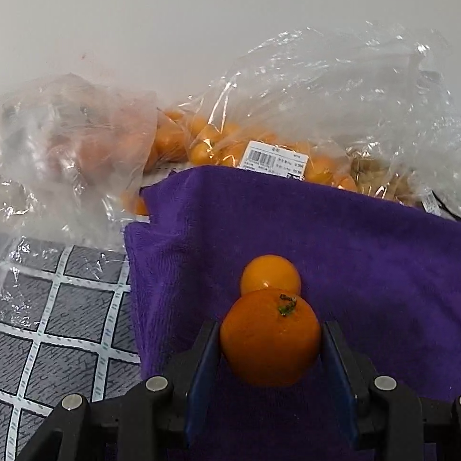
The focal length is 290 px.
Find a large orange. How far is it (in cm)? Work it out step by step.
Pixel: (270, 330)
Opposite edges: (220, 337), (320, 337)
Apparent size = 320 - 220 = 100 px
Actual size ≈ 3.8 cm
Distance from the camera = focal length * actual size / apparent size = 290 * 3.8 / 100 = 11.0 cm
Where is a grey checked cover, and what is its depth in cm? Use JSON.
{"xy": [75, 354], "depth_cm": 11.7}
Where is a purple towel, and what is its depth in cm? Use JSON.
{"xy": [402, 276], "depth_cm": 21.9}
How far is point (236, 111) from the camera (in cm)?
25.7
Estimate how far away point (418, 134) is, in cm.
29.4
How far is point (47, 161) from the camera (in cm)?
15.4
